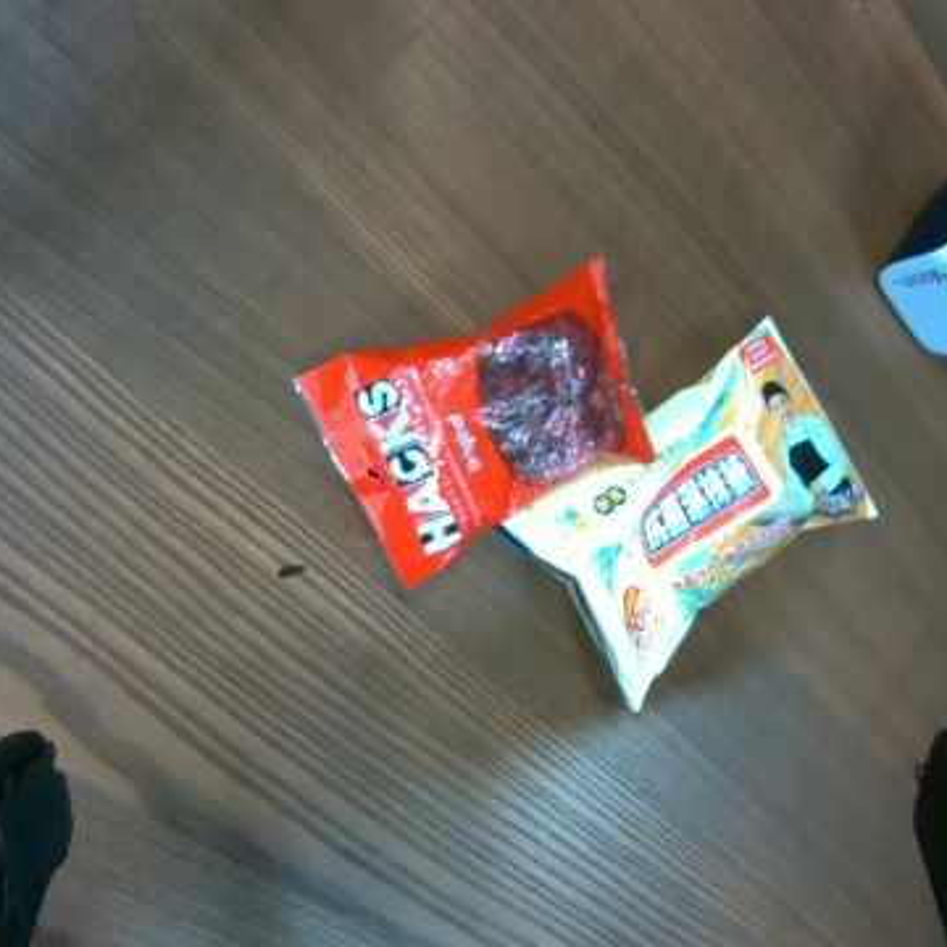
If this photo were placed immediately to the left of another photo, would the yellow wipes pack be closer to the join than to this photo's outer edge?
yes

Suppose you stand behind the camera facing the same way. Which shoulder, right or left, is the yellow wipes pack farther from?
left

